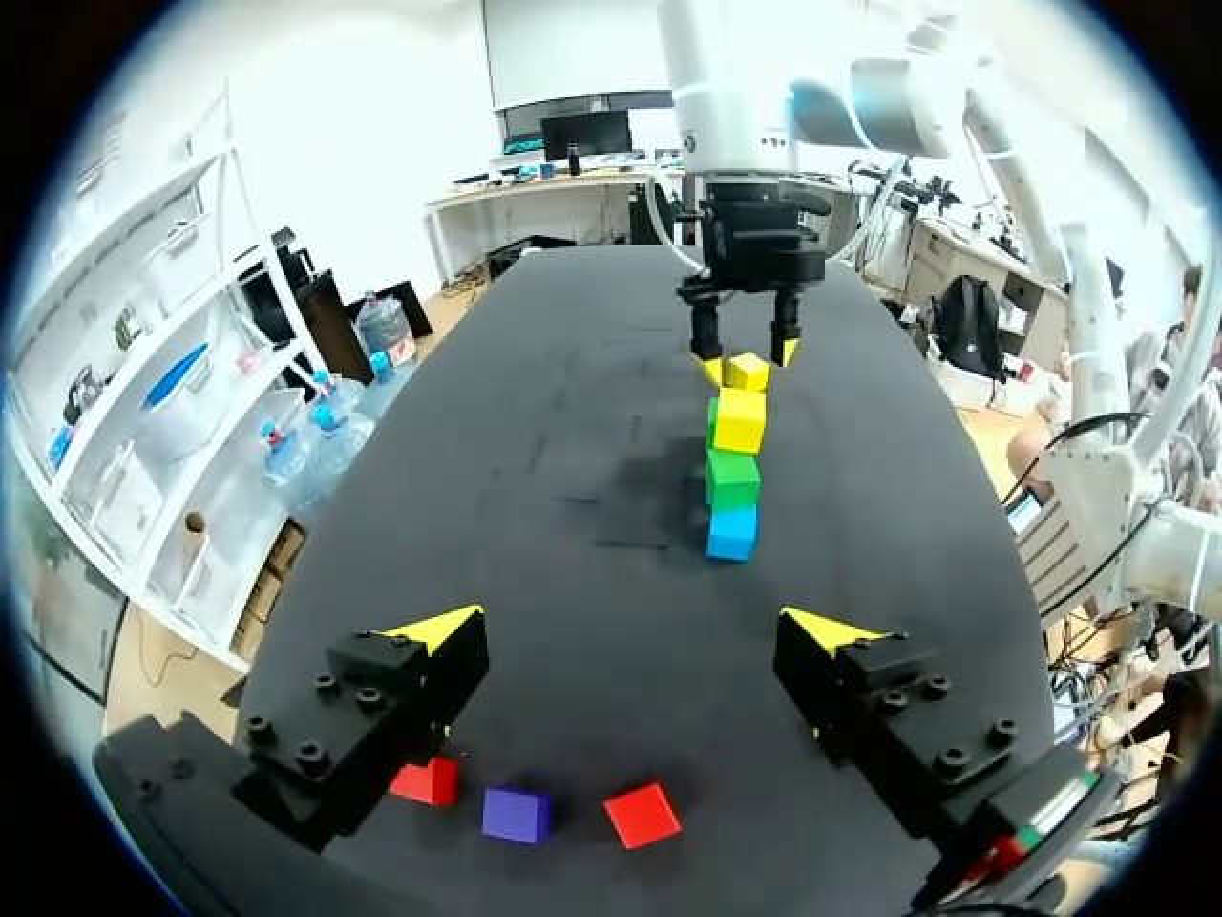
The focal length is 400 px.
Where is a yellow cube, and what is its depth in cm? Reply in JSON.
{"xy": [739, 409], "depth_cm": 24.2}
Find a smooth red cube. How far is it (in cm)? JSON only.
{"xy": [646, 812], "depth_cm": 15.3}
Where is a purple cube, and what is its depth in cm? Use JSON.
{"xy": [516, 803], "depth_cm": 14.7}
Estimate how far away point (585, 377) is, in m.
0.426
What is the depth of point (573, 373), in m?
0.432
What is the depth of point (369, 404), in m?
1.104
